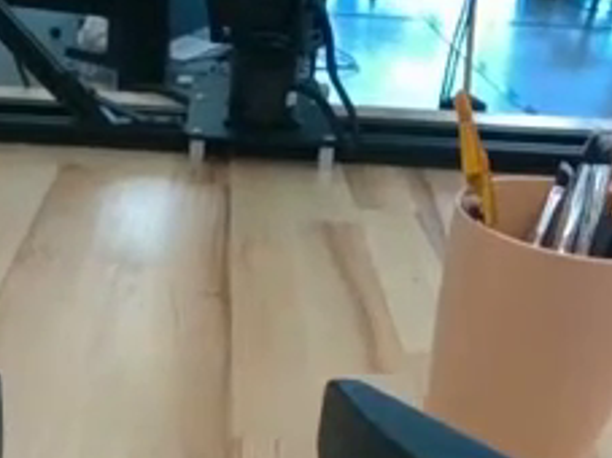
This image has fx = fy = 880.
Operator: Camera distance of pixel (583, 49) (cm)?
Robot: The estimated depth of pixel (583, 49) from the camera is 508.2 centimetres.
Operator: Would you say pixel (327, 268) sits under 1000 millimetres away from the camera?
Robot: yes
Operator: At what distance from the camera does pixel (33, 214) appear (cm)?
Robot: The range from the camera to pixel (33, 214) is 60.8 centimetres.
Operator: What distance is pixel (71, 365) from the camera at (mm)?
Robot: Relative to the camera, pixel (71, 365) sits at a depth of 435 millimetres.
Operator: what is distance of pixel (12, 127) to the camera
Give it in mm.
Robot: The distance between the lens and pixel (12, 127) is 739 millimetres.
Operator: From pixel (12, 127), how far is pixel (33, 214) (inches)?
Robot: Measured point to point, pixel (12, 127) and pixel (33, 214) are 6.4 inches apart.
